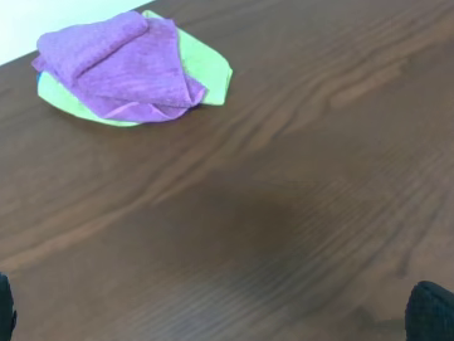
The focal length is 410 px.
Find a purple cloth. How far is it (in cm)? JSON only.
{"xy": [113, 61], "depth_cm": 45.2}
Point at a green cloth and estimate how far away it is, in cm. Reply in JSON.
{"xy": [205, 64], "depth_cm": 48.5}
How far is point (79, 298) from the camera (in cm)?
35.9
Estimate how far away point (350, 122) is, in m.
0.44
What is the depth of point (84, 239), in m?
0.40
